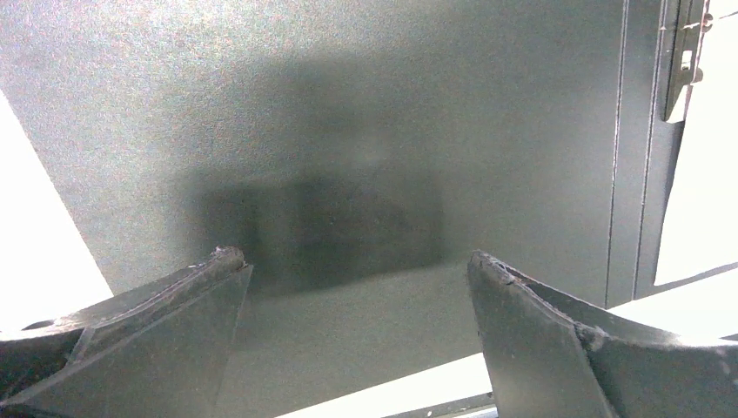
tcp to the metal clip along the approach axis, how far
No need to be exact.
Answer: The remaining forward travel before the fingers are even with the metal clip is 9 cm.
How far laterally do the gripper fingers have to travel to be aligned with the metal clip? No need to be exact.
Answer: Measured left/right from the fingertips, the metal clip sits 15 cm right.
